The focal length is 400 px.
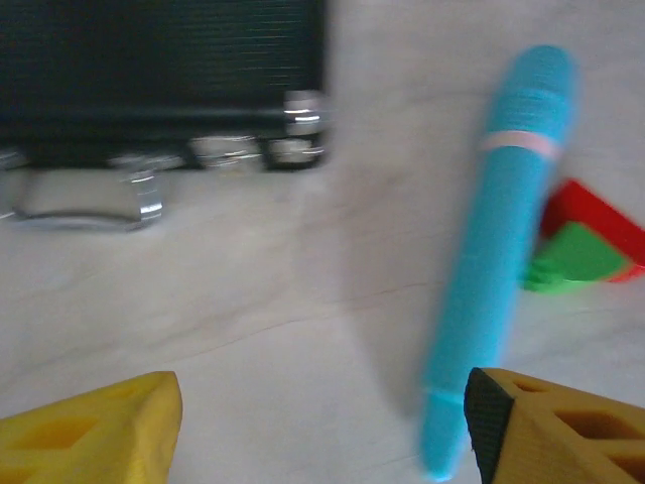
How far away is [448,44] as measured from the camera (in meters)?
0.28

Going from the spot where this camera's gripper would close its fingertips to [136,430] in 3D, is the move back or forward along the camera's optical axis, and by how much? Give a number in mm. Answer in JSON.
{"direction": "back", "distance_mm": 19}

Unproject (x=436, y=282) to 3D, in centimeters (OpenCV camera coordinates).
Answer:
(6.7, 2.2, 22.2)

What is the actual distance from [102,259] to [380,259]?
0.543 ft

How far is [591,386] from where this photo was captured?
20.1cm

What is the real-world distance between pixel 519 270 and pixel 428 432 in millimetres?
88

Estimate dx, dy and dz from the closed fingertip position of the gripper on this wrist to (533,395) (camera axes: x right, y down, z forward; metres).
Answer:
(0.039, -0.006, -0.019)

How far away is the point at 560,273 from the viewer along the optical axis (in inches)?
7.60

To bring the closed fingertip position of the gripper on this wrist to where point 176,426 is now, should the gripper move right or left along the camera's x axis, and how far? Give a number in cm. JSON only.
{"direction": "left", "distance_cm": 3.4}

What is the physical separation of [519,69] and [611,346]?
160 mm

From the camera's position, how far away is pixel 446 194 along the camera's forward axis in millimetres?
239

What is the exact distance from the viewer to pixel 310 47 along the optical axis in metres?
0.20

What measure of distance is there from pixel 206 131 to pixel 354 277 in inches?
4.37

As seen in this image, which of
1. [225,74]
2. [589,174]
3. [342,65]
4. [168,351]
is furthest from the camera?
[342,65]

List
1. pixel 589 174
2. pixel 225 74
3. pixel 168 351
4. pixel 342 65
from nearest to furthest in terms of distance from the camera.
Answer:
1. pixel 225 74
2. pixel 168 351
3. pixel 589 174
4. pixel 342 65

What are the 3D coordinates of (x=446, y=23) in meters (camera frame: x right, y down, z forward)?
(0.093, -0.158, 0.282)

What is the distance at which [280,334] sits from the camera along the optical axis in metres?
0.22

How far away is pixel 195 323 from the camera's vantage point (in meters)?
0.22

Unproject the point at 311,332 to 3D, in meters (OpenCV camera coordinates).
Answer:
(-0.003, 0.049, 0.217)

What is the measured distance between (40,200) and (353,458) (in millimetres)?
242

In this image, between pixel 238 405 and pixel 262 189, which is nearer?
pixel 238 405

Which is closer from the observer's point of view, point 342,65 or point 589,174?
point 589,174

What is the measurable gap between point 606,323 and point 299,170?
0.19 meters

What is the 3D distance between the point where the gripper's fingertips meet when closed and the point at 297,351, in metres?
0.12

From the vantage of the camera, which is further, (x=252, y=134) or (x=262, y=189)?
(x=262, y=189)

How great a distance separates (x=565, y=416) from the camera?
7.1cm

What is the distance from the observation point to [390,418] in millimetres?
201
